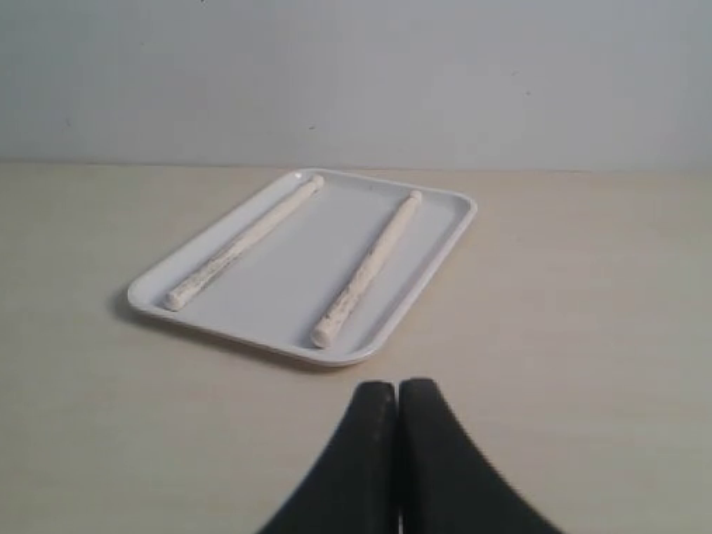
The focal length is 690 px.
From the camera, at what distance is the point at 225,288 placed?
20.36 inches

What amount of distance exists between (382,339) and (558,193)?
0.281 metres

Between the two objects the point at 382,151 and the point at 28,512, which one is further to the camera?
the point at 382,151

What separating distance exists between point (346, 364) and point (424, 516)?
35.8 centimetres

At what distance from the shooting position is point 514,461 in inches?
14.45

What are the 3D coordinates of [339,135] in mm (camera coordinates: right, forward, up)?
(-17, 686, 131)

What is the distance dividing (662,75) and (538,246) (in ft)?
0.695

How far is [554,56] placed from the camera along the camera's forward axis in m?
0.618

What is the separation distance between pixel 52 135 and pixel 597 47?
542 millimetres

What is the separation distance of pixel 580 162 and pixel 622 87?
81 millimetres

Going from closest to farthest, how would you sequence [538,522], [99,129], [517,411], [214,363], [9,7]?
[538,522]
[517,411]
[214,363]
[9,7]
[99,129]

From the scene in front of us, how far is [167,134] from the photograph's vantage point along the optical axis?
708 millimetres

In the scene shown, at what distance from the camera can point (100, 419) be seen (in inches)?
16.02

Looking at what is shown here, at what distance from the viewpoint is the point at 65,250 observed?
0.575 meters

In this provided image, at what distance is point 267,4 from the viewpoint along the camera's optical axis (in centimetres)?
62.2

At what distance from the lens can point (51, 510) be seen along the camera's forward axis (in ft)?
1.163

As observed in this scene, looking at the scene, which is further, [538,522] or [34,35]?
[34,35]

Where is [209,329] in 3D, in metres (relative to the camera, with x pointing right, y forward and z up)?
(-0.097, 0.467, -0.041)

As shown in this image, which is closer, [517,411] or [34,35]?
[517,411]

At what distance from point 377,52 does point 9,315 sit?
37.4 centimetres

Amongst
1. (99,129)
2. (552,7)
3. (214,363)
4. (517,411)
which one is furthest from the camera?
(99,129)

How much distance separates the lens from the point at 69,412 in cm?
41.3

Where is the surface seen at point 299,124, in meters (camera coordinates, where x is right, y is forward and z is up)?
(-0.056, 0.685, 0.142)
